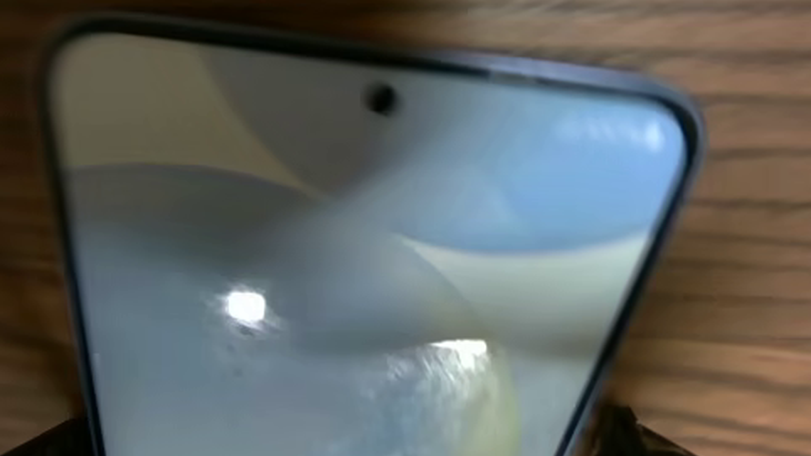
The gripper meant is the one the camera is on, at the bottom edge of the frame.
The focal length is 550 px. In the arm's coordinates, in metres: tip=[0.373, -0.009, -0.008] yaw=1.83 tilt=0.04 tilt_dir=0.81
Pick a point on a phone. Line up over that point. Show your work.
Phone: pixel (365, 219)
Spot straight below the gripper: (355, 446)
Error right in the picture ≈ 0.001 m
Error up in the picture ≈ 0.044 m
Picture right, in the arm's axes = (cos(yaw), sin(yaw)) = (cos(1.83), sin(1.83)) = (-0.256, 0.967)
Picture up, in the arm's axes = (-sin(yaw), cos(yaw)) = (-0.967, -0.256)
Move = error right × picture right + error up × picture up = 0.001 × (-0.256, 0.967) + 0.044 × (-0.967, -0.256) = (-0.043, -0.010) m
Target = tip + move = (0.373, -0.009) + (-0.043, -0.010) = (0.330, -0.019) m
Distance to move = √((-0.043)² + (-0.010)²) = 0.044 m
Lined up before the move (within 0.02 m)? 0.044 ≥ 0.02, so no
